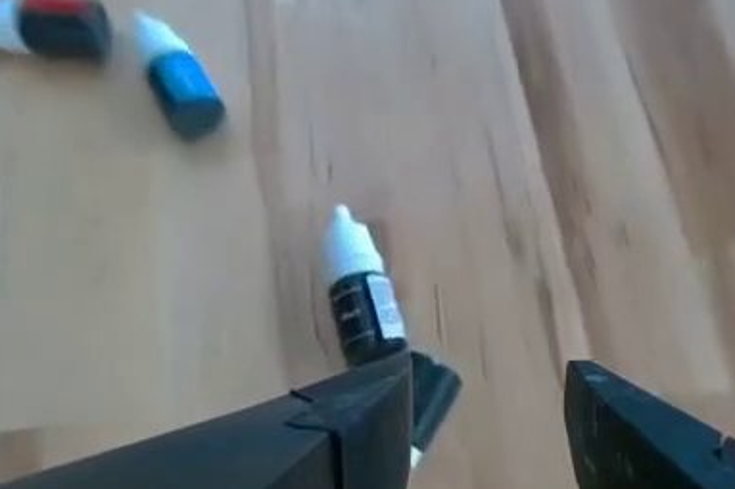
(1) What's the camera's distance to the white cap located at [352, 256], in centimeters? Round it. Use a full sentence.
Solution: The z-distance from the camera to the white cap located at [352, 256] is 18 cm.
